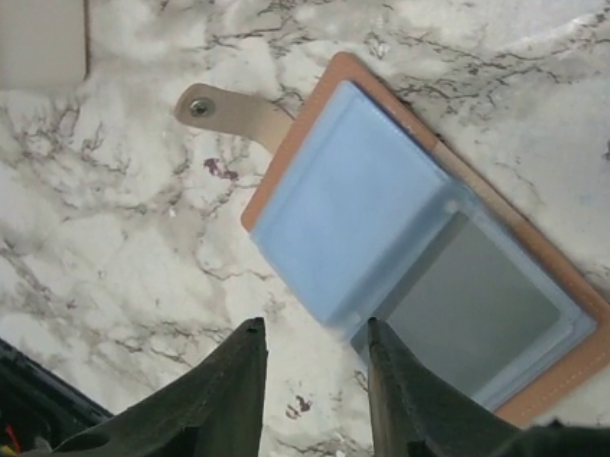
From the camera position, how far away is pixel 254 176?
28.7 centimetres

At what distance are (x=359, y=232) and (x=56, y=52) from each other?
0.696 feet

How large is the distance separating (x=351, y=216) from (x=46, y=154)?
261 mm

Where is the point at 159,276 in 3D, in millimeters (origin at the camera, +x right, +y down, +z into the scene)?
(-89, 30, 353)

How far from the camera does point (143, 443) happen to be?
72 millimetres

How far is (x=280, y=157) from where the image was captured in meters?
0.27

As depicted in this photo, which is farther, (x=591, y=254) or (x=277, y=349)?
(x=277, y=349)

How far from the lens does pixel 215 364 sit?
10.9 centimetres

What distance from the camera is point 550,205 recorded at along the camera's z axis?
0.20 m

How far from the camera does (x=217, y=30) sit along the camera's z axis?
28.2 cm

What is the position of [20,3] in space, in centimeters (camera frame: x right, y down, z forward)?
(-14.6, -11.6, 30.4)

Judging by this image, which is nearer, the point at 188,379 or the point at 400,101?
the point at 188,379

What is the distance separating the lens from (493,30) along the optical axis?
200 mm

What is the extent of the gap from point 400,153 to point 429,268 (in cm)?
4.7

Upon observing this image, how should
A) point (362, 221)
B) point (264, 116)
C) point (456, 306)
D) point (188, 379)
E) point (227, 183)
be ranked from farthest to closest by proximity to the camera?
point (227, 183) → point (264, 116) → point (362, 221) → point (456, 306) → point (188, 379)

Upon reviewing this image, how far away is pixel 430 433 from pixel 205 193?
0.25 m

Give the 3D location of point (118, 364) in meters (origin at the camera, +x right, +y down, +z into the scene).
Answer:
(-0.133, 0.097, 0.407)

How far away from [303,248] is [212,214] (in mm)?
73

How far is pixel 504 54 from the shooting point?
7.86 inches

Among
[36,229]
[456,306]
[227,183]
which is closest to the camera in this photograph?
[456,306]

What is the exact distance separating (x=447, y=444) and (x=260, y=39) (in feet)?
0.77

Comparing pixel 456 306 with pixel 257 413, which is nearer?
pixel 257 413

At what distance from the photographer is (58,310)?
0.45 metres
